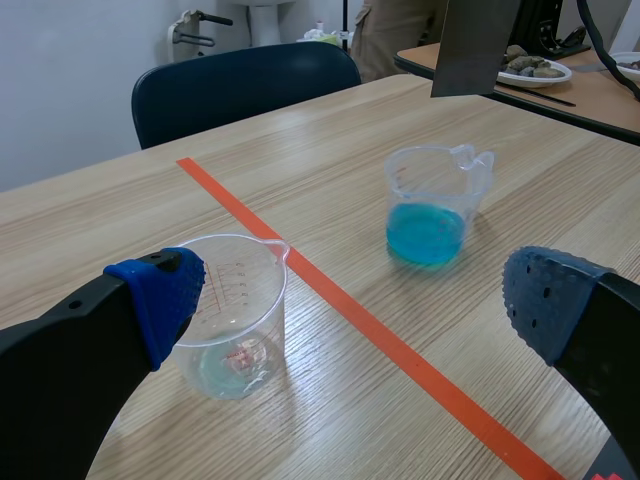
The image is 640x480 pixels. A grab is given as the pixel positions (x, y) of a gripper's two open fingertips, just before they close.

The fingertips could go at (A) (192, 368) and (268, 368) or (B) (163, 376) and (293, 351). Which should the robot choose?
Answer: B

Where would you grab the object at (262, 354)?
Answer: [[218, 336], [266, 390]]

